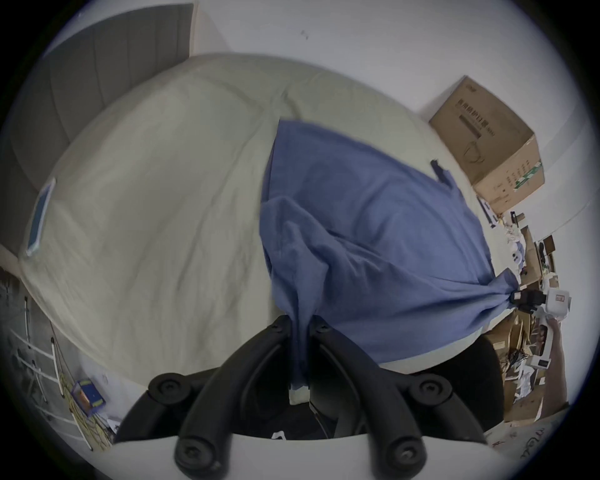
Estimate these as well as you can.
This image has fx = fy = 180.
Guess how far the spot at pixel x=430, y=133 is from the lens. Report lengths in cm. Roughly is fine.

about 64 cm

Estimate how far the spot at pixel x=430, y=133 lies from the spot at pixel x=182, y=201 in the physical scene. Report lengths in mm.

about 1059 mm

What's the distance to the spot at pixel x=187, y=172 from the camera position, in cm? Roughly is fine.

about 19 cm

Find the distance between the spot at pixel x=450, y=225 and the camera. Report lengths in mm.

about 295 mm

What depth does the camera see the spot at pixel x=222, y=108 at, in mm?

about 259 mm

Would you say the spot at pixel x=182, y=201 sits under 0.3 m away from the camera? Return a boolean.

true

